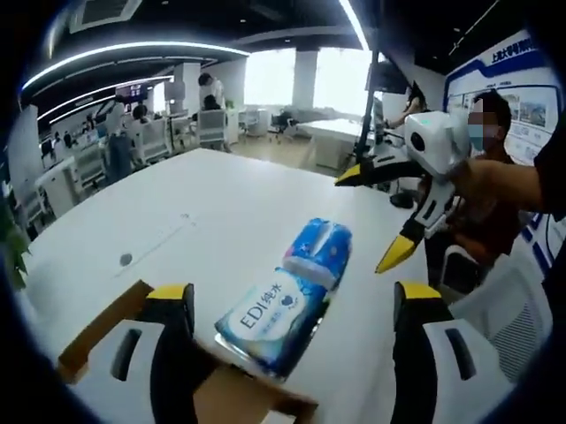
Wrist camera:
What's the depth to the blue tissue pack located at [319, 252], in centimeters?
30.6 cm
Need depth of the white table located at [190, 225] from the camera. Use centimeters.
42.0 cm
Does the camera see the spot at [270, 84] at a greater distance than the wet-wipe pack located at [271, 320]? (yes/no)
Yes
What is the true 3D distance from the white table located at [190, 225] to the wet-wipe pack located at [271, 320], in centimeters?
33.5 cm
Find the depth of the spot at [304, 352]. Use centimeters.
20.5 cm
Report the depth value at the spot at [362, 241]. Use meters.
0.419 m
